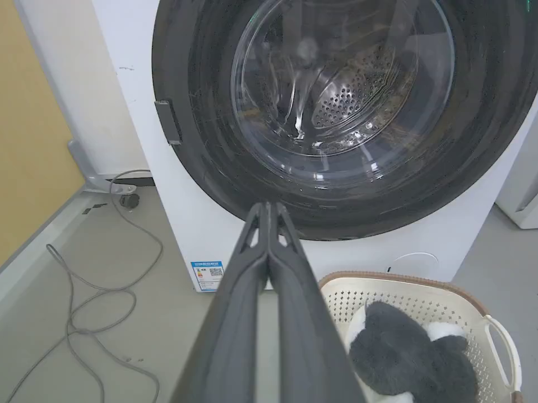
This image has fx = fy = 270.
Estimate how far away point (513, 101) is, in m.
0.337
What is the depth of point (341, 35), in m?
0.369
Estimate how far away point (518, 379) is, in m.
0.347
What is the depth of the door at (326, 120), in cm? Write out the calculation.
True span ≈ 48.5 cm
Opposite edges: (159, 120), (523, 120)
Span in pixels = 523 − 159 = 364 px
Distance from the camera = focal length × true span ÷ span in pixels = 270 × 48.5 ÷ 364 = 36.0 cm
